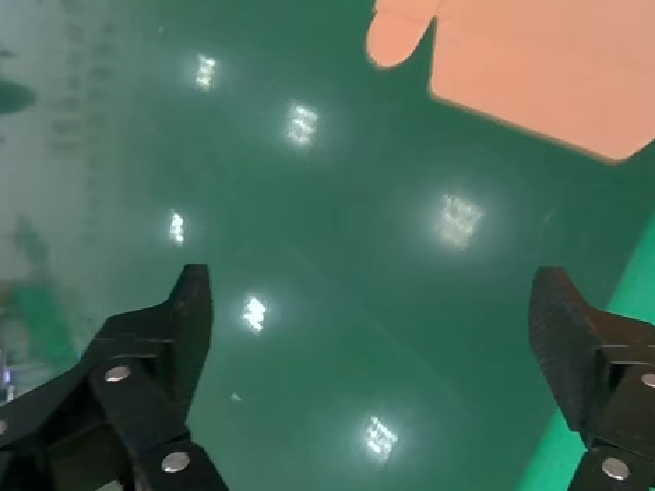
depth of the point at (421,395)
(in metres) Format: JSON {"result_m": 0.504}
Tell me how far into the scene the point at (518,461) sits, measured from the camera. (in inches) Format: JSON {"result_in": 16.9}
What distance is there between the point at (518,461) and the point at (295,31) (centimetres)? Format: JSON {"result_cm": 43.2}
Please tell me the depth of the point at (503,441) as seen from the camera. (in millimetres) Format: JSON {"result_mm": 438}
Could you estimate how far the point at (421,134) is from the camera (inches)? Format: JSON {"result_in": 18.9}
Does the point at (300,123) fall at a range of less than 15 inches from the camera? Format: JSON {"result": false}
